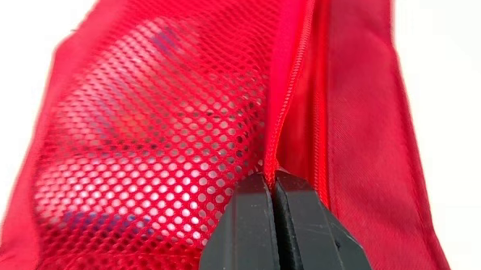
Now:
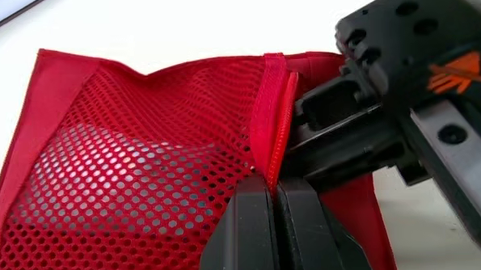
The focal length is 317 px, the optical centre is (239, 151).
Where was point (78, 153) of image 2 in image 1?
out of view
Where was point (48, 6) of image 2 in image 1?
out of view
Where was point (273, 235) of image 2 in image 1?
on the gripper
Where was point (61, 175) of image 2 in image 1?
out of view
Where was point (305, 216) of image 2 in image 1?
on the gripper
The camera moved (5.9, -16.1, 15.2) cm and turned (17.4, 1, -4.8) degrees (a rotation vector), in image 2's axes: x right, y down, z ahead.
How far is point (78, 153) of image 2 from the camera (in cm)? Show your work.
Match in image 1: out of view, so can't triangulate
Depth ≈ 13.5 cm
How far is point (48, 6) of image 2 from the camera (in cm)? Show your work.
Match in image 1: out of view, so can't triangulate
Depth ≈ 43.4 cm
